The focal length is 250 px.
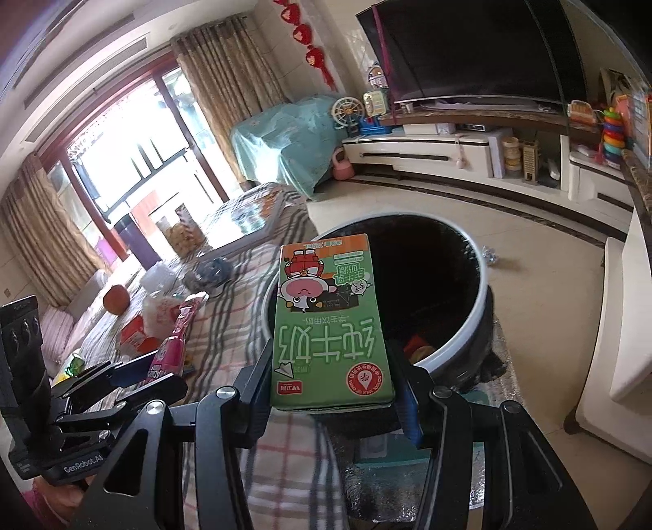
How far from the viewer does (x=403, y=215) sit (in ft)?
0.851

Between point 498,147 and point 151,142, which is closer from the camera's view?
point 498,147

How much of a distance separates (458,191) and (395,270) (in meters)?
1.183

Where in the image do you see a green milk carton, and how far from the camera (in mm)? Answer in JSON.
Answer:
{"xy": [330, 326], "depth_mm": 103}

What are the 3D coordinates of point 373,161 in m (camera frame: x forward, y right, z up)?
(1.606, 0.298, 0.831)

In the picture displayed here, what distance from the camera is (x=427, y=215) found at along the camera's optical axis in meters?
0.238

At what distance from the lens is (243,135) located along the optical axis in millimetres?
1929

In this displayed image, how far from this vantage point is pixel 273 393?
0.294ft

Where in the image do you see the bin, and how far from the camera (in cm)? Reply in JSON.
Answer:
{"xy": [483, 294], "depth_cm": 15.0}

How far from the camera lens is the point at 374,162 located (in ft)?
5.284

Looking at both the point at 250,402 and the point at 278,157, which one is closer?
the point at 250,402

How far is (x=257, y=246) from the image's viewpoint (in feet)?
1.281

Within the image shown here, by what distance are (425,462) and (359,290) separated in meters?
0.345

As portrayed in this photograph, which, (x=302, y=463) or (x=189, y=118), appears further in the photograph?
(x=189, y=118)

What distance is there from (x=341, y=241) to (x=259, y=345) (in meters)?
0.134

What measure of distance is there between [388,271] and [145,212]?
4133 mm

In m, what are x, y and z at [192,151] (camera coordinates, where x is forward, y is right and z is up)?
(2.115, -1.472, 1.358)

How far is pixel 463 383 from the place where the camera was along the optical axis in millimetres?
130

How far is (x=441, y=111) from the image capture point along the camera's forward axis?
1013 mm
